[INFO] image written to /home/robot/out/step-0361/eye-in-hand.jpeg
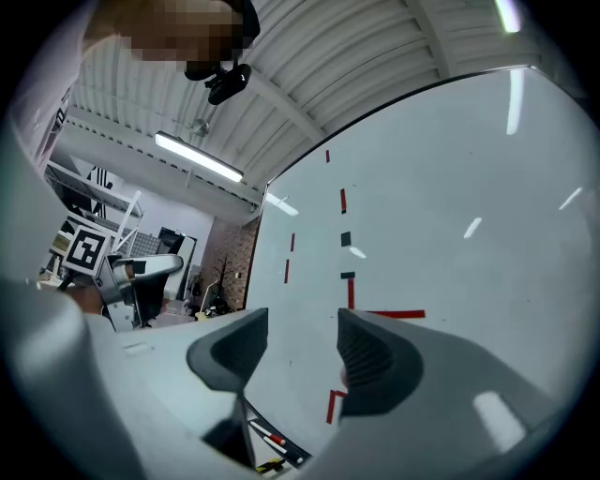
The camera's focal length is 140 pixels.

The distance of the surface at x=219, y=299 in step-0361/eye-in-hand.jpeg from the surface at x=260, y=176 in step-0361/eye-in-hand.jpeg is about 2.2 meters.
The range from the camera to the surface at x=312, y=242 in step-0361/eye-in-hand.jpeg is 0.3 meters.
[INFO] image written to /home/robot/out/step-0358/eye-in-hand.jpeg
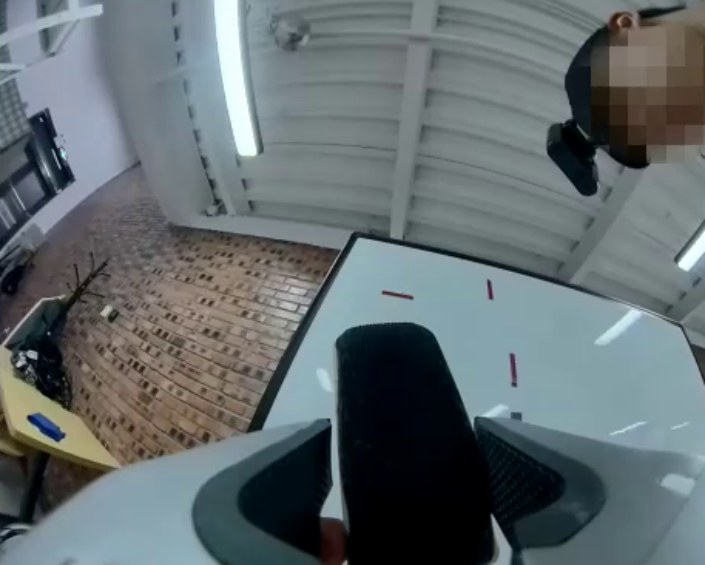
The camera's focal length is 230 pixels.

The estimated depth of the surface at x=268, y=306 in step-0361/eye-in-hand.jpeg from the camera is 0.4 meters.
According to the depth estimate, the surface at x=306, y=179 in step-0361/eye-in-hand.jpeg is 0.4 meters from the camera.
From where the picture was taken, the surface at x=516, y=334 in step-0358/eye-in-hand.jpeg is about 0.4 meters away.
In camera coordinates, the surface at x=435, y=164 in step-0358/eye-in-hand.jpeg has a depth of 1.5 meters.
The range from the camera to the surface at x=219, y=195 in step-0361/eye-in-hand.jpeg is 2.4 meters.
